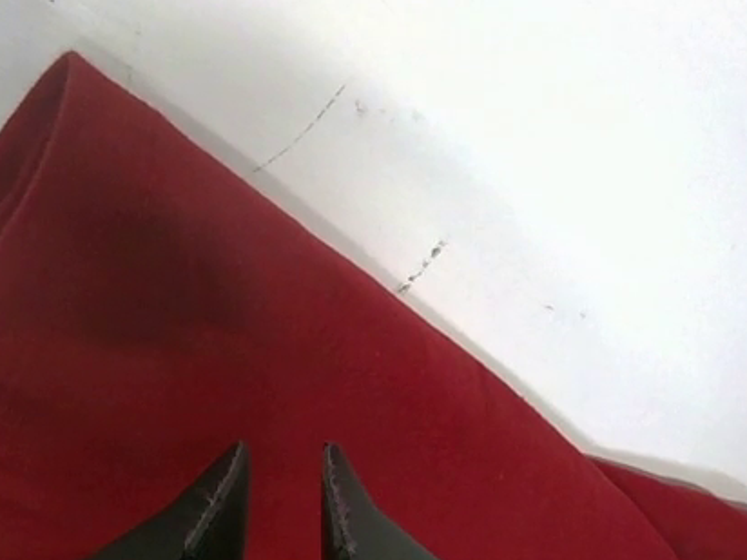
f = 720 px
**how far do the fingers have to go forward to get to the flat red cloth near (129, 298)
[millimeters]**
Approximately 36 millimeters.

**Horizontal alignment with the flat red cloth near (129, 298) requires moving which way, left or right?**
It's left for the flat red cloth near (129, 298).

